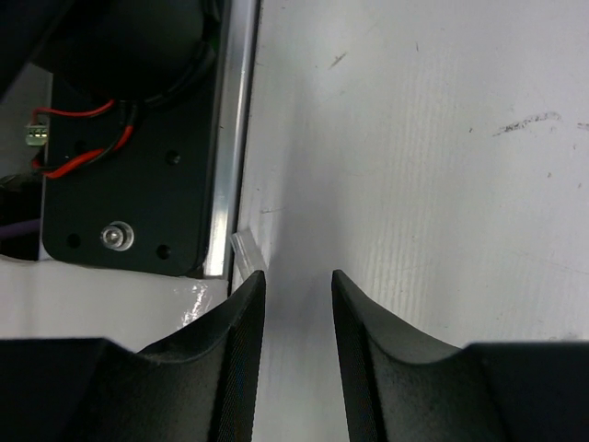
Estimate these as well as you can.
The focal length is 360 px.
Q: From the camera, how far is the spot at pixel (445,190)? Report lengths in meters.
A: 0.158
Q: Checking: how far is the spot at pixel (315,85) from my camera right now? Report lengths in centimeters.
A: 15.8
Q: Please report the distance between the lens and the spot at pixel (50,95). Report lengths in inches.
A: 5.8
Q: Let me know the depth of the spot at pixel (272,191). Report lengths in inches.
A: 6.4
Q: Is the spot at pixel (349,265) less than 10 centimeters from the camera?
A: No
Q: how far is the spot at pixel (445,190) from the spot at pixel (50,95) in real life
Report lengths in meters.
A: 0.172
